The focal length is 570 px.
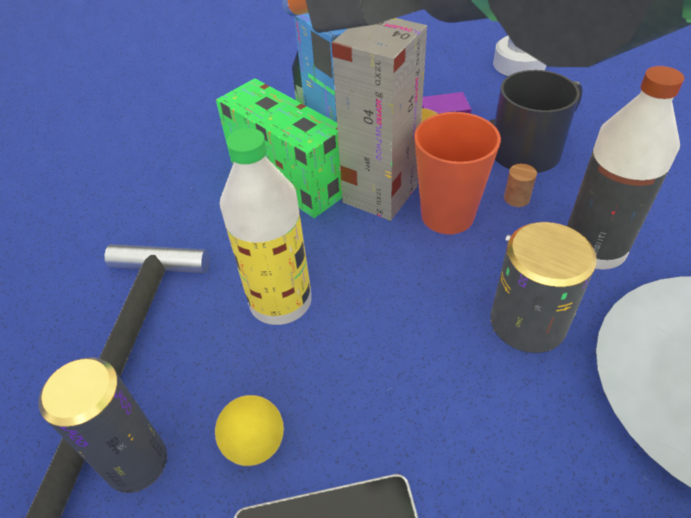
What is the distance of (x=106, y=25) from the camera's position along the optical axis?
1044 millimetres

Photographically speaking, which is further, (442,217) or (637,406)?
(442,217)

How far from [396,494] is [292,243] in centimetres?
22.8

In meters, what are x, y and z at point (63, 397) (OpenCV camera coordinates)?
(-0.192, 0.095, 0.390)

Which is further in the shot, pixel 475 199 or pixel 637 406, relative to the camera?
pixel 475 199

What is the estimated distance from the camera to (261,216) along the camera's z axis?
18.69 inches

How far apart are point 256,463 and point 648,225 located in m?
0.501

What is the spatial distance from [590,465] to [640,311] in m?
0.170

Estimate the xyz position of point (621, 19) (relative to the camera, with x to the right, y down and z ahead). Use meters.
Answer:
(0.092, -0.080, 0.191)

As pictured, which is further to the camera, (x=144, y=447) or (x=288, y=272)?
(x=288, y=272)

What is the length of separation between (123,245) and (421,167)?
33.9cm

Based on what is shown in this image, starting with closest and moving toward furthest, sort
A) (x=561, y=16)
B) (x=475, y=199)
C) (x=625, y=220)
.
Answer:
(x=561, y=16), (x=625, y=220), (x=475, y=199)

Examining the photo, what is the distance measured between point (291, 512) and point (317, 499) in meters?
0.023

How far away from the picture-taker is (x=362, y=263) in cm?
63.4

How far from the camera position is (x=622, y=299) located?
56.4cm

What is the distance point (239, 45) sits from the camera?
972 mm

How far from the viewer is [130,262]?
0.627 metres

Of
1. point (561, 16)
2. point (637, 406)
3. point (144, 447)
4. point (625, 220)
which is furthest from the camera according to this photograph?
point (625, 220)

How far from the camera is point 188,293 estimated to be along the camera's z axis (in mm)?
618

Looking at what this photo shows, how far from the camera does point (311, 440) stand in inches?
19.74

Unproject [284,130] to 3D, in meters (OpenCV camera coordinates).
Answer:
(-0.068, -0.144, 0.640)

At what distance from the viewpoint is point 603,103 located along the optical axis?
2.665 feet

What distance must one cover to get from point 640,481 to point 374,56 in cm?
43.1
